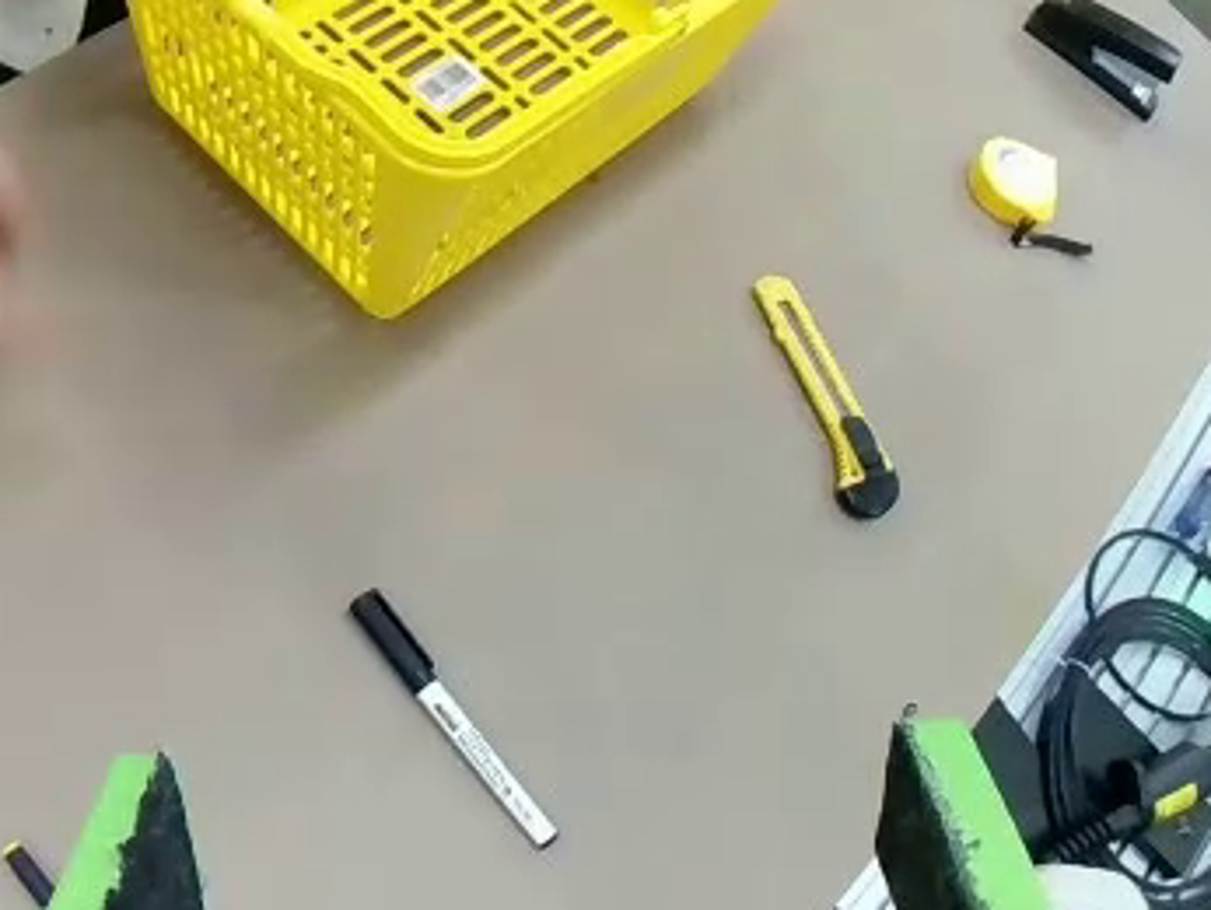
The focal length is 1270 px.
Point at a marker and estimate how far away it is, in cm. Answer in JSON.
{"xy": [372, 607], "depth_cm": 55.3}
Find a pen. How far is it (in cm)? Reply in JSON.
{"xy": [15, 852], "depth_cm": 47.0}
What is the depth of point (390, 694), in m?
0.545
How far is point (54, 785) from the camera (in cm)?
49.3
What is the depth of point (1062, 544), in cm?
65.8
